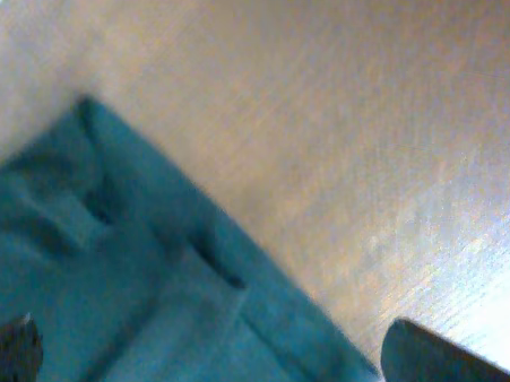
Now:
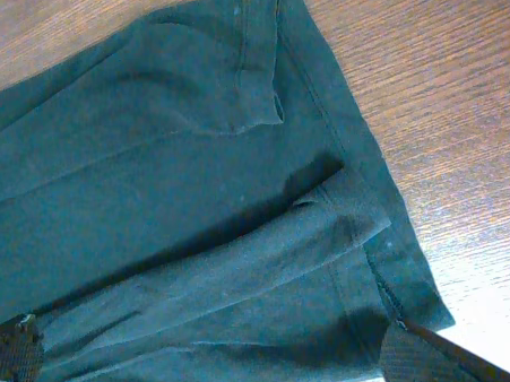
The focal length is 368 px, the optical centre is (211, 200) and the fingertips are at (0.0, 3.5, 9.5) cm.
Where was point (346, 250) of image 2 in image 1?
[224, 332]
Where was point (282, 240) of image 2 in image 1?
[160, 346]
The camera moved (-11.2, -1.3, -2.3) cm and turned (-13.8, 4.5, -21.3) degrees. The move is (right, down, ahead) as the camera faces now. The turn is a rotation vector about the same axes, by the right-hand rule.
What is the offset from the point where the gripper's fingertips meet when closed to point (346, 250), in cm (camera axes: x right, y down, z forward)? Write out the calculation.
Match in image 1: (224, 332)
Lens distortion: small
Corrected for the turn = (224, 332) rotated by (13.8, -4.5, 21.3) degrees = (165, 231)
Shift in x = 165 - 346 = -181 px
Pixels from centre = 165 - 211 = -46 px
Depth = (focal length × move right - pixels from centre × move ahead) / shift = (368 × (-11.2) - (-46) × (-2.3)) / (-181) = (-4121.6 - 105.8) / (-181) = -4227.4 / (-181) = 23.4 cm
Right of the camera = (x - centre x) × depth / focal length = (346 - 211) × 23.4 / 368 = 8.6 cm
Down from the camera = (y - centre y) × depth / focal length = (250 - 200) × 23.4 / 368 = 3.2 cm
From the fingertips = (right, down, depth) - fingertips = (8.6, 3.2, 23.4) - (0.0, 3.5, 9.5) = (8.6, -0.3, 13.9) cm
Would the fingertips close on that exact spot? no
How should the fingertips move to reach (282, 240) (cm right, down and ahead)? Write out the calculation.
Match in image 1: (160, 346)
Lens distortion: small
Corrected for the turn = (160, 346) rotated by (13.8, -4.5, 21.3) degrees = (102, 222)
Shift in x = 102 - 282 = -180 px
Pixels from centre = 102 - 211 = -109 px
Depth = (focal length × move right - pixels from centre × move ahead) / shift = (368 × (-11.2) - (-109) × (-2.3)) / (-180) = (-4121.6 - 250.7) / (-180) = -4372.3 / (-180) = 24.3 cm
Right of the camera = (x - centre x) × depth / focal length = (282 - 211) × 24.3 / 368 = 4.7 cm
Down from the camera = (y - centre y) × depth / focal length = (240 - 200) × 24.3 / 368 = 2.6 cm
From the fingertips = (right, down, depth) - fingertips = (4.7, 2.6, 24.3) - (0.0, 3.5, 9.5) = (4.7, -0.9, 14.8) cm
Would the fingertips close on that exact spot? no
